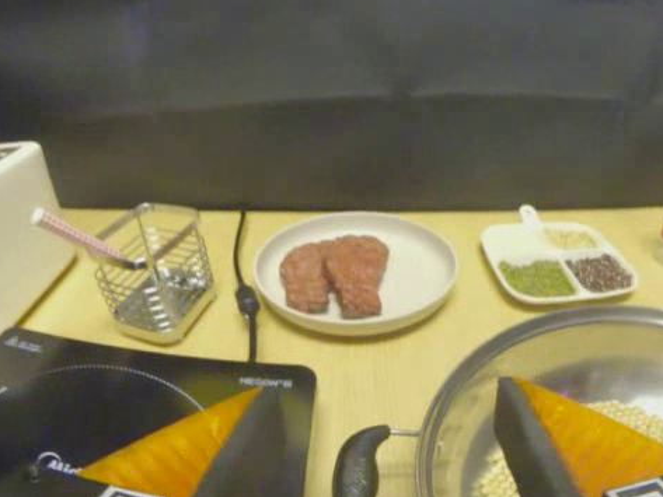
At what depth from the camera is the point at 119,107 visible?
54.7 centimetres

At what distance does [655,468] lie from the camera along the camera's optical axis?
0.075 m

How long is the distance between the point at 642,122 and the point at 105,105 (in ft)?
2.532

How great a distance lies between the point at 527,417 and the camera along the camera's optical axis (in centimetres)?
11.9

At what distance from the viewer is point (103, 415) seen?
0.845 ft

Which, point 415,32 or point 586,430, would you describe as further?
point 415,32

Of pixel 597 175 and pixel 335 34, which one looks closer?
pixel 335 34

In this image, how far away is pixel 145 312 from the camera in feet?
1.327

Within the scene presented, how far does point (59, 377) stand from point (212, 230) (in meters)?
0.355

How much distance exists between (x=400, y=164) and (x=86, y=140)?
460mm

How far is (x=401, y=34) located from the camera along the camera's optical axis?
48.0 cm

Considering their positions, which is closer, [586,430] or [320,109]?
[586,430]

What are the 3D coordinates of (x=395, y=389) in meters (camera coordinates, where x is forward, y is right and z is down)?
(0.353, 0.050, 0.135)

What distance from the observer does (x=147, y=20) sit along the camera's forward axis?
1.575 ft

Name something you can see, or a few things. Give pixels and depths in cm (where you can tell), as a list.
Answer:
- wire basket (160, 272)
- black induction cooktop (41, 401): 26.2 cm
- steel pot (651, 359)
- black cable (247, 301)

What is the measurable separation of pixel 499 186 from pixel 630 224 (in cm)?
21.1

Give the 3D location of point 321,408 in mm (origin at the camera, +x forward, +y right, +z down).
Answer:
(341, -10, 147)

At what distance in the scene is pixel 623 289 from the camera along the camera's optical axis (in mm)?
402
